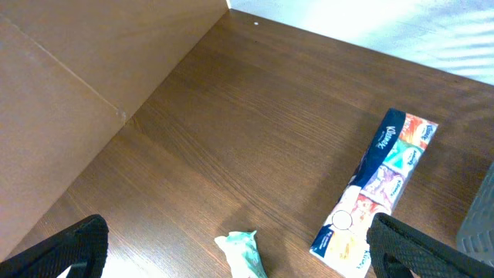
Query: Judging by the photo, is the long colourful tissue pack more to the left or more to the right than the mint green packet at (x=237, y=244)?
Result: right
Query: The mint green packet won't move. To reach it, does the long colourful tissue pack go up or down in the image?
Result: down
